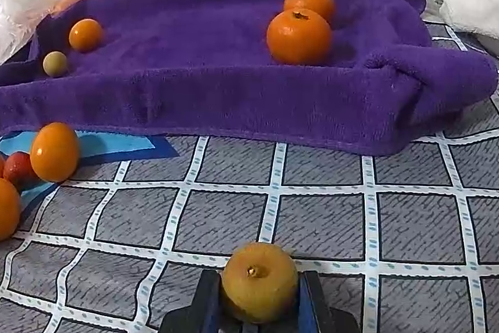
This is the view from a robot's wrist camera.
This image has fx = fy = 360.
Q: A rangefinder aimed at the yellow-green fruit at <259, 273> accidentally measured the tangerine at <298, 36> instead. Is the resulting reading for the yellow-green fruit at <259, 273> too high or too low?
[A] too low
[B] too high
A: B
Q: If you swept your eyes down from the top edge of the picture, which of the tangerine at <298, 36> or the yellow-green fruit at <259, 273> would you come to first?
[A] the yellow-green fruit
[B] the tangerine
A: B
